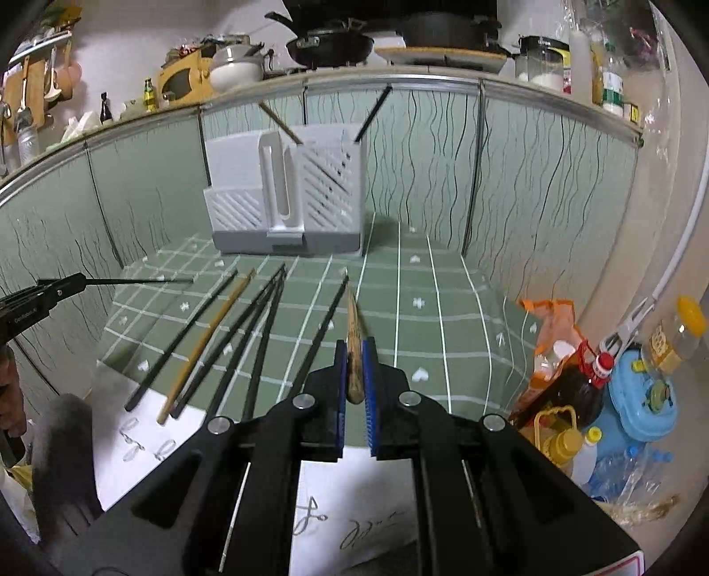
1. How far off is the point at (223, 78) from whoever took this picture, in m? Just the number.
0.615
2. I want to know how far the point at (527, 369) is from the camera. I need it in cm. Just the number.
28.6
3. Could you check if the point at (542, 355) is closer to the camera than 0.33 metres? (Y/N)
N.
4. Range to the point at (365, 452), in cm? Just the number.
17.5
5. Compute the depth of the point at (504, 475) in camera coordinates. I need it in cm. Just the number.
4.6
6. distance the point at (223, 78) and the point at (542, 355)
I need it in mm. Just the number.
1202
